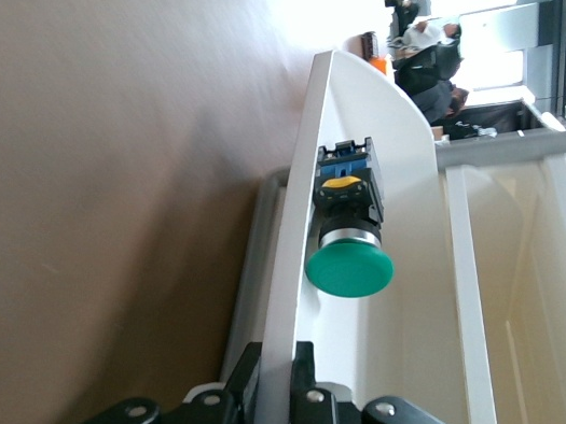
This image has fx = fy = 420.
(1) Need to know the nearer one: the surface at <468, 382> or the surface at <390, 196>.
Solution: surface at <468, 382>
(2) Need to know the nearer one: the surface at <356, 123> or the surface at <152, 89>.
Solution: surface at <152, 89>
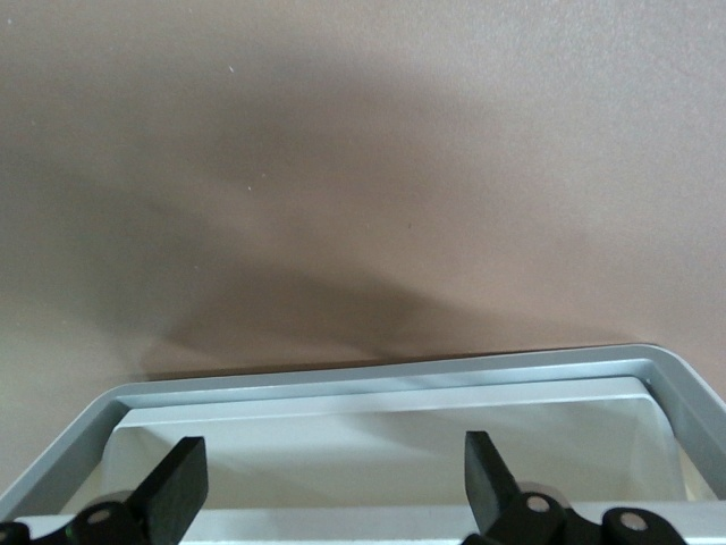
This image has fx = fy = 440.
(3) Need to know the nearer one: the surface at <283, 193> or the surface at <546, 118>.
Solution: surface at <546, 118>
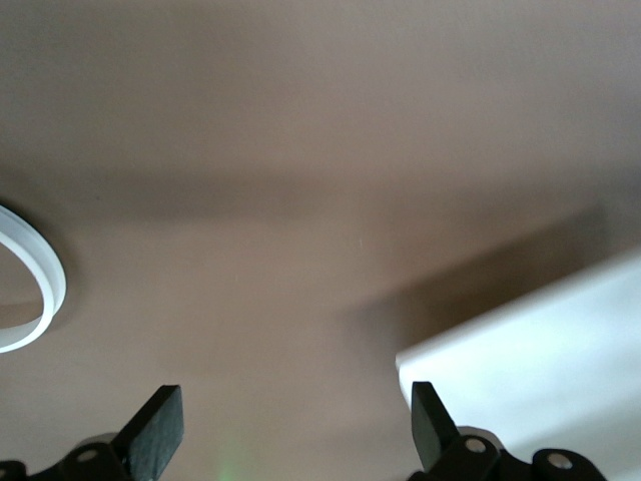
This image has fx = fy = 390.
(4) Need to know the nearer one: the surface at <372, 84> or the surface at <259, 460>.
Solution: surface at <372, 84>
